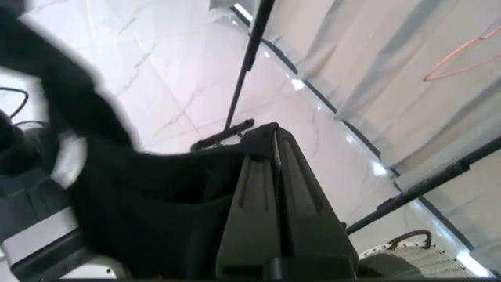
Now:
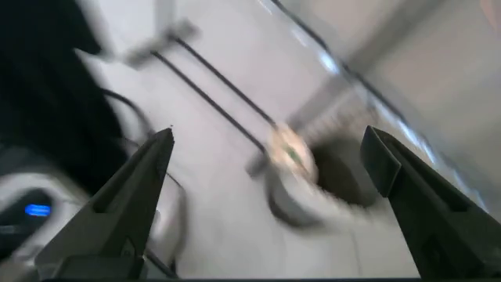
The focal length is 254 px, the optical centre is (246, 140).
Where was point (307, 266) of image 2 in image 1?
out of view
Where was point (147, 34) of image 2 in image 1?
[218, 129]
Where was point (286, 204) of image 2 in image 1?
out of view
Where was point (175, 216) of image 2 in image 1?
out of view
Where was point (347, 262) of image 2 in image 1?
out of view
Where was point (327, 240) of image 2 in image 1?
out of view
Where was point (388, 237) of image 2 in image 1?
out of view
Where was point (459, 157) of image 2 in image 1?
out of view
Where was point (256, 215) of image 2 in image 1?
out of view
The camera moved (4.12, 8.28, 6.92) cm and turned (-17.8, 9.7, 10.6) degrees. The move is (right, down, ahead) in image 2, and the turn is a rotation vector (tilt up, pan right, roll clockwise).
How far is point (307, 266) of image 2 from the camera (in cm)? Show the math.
Same point in image 1: out of view, so can't triangulate
Depth ≈ 101.7 cm
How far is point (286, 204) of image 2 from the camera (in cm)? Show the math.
Same point in image 1: out of view, so can't triangulate
Depth ≈ 91.6 cm
